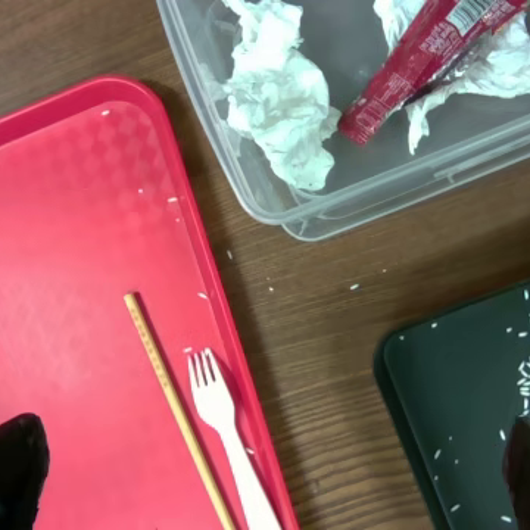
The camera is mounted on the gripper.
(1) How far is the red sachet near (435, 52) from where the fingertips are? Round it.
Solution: Approx. 27 cm.
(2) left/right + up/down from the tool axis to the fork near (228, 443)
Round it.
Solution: 3 cm left, 18 cm down.
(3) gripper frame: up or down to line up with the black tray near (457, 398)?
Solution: Down.
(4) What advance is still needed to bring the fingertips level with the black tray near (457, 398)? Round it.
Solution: Approx. 18 cm.
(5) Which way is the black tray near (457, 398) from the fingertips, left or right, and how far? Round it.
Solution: 12 cm right.
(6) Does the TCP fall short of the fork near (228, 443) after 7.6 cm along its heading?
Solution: Yes.
